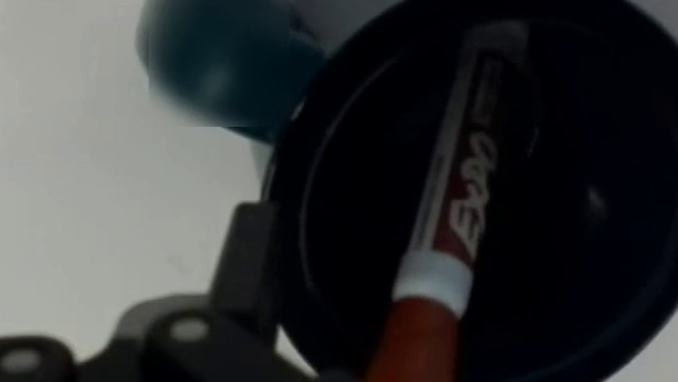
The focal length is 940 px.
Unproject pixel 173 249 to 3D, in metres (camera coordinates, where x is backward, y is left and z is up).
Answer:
(-0.286, 0.050, -0.017)

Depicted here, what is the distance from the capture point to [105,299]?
28.8 cm

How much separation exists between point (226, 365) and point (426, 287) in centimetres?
10.1

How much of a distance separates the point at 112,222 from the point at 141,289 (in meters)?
0.024

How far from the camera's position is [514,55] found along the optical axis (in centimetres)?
24.3

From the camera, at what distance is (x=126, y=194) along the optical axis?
277 millimetres

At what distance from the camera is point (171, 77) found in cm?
19.3

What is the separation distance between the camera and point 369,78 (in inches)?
7.35

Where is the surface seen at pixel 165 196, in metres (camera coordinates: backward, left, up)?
(-0.279, 0.051, -0.001)

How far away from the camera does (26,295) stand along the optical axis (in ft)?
0.928

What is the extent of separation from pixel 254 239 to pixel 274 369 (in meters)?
0.039

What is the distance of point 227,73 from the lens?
191 mm

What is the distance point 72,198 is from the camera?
0.274 meters

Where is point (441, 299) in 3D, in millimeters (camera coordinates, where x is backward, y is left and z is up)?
(-205, -22, -23)

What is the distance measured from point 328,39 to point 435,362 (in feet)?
0.340

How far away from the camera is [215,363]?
0.111 m
